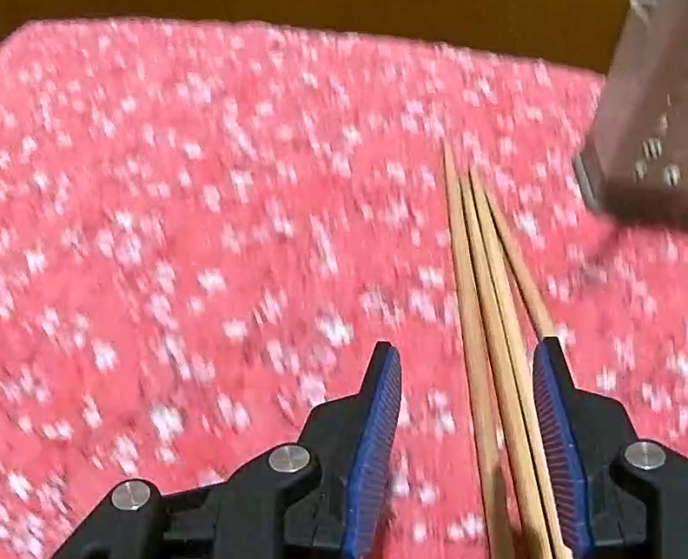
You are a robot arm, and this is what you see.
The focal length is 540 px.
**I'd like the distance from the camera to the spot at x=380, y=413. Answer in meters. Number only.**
0.100

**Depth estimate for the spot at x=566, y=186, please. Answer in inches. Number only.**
10.6

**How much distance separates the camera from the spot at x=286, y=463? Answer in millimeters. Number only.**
83

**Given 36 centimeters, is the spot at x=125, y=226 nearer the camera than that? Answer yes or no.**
Yes.

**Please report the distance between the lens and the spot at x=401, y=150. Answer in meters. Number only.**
0.280

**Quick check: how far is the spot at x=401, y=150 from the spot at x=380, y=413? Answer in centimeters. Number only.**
20.5

